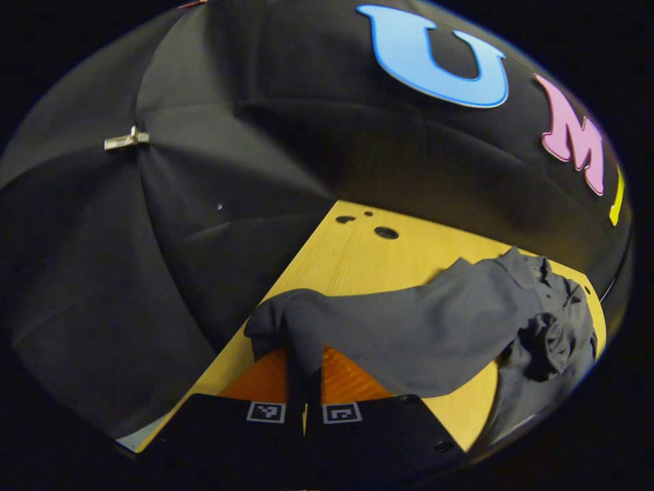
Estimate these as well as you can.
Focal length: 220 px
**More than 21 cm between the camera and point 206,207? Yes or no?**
yes

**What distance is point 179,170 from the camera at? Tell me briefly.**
Looking through the camera, point 179,170 is about 38.0 cm away.

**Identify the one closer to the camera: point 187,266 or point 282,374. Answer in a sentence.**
Looking at point 187,266 and point 282,374, what sits nearer the lens is point 282,374.

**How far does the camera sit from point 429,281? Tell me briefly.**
Judging by eye, point 429,281 is 32.2 cm from the camera.

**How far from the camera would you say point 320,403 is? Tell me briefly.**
The camera is separated from point 320,403 by 7.0 cm.

